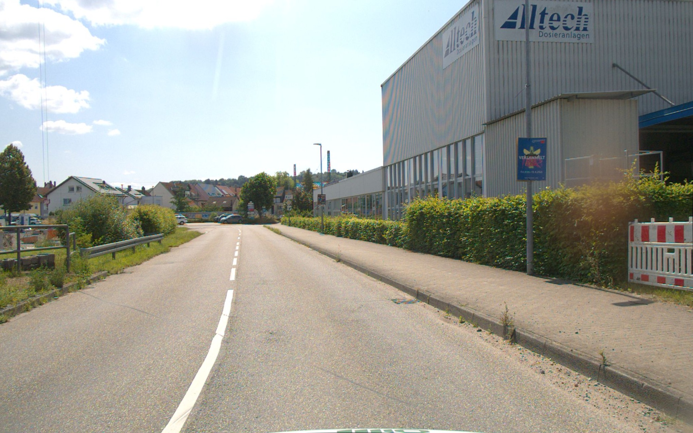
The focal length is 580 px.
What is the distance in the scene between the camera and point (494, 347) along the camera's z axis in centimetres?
675

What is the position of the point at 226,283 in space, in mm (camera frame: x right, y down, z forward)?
(-2889, 1545, 13357)

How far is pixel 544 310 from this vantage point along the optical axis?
8.14m

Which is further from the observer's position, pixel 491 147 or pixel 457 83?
pixel 457 83

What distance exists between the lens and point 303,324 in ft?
27.0

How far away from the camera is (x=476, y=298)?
9.56 m

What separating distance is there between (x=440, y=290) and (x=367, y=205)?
32288 mm

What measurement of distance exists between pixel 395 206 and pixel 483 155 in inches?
519

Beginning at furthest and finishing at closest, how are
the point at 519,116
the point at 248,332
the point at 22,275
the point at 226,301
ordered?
1. the point at 519,116
2. the point at 22,275
3. the point at 226,301
4. the point at 248,332

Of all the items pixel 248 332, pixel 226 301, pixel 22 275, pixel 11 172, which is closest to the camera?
pixel 248 332

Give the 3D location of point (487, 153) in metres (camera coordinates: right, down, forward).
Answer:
(5.03, -2.12, 21.68)

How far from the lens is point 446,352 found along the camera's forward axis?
6.38 m

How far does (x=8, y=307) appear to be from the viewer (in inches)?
379

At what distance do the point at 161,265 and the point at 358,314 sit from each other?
41.6 feet

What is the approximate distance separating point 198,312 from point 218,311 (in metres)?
0.33

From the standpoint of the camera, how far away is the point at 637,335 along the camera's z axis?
6.37m

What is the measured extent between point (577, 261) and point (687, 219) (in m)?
2.11

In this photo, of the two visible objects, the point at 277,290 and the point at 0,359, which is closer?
the point at 0,359

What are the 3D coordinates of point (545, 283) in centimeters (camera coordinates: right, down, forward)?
(356, 124, 1072)

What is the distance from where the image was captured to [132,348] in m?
6.99

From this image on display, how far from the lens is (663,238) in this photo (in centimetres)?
911

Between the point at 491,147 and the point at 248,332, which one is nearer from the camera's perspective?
the point at 248,332

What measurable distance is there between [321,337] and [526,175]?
22.3ft
